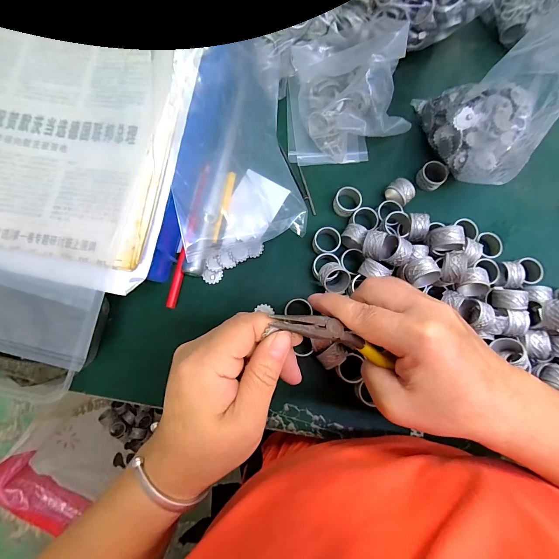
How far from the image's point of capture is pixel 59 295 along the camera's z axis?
21.8 cm

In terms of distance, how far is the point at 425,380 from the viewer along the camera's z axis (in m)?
0.166

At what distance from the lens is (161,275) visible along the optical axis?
12.02 inches

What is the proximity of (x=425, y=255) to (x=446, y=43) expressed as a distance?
29.7cm

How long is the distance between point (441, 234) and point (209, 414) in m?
0.244

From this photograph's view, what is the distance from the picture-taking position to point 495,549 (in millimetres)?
145

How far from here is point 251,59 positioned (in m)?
0.326

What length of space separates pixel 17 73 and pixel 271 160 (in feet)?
0.741

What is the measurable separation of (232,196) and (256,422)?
0.772ft

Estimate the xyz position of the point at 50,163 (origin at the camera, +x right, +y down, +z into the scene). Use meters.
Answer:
(-0.180, -0.091, 0.237)

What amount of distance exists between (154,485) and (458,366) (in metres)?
0.179

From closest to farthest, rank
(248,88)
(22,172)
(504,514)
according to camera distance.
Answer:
1. (504,514)
2. (22,172)
3. (248,88)

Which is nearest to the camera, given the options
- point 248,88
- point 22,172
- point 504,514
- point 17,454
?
point 504,514

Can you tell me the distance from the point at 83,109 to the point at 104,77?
0.103 ft

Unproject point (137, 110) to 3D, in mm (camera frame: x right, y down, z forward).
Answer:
(-112, -133, 238)

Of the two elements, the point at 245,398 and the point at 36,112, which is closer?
the point at 245,398

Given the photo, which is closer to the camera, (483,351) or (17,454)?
(483,351)

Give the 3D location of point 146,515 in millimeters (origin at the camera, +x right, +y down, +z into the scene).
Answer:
(-73, 130, 166)

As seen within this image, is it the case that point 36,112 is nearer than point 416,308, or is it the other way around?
point 416,308

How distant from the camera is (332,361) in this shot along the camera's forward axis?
0.277m

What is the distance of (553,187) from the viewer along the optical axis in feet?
1.124

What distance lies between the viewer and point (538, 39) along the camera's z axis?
0.349 metres

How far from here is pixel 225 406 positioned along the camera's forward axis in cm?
16.0
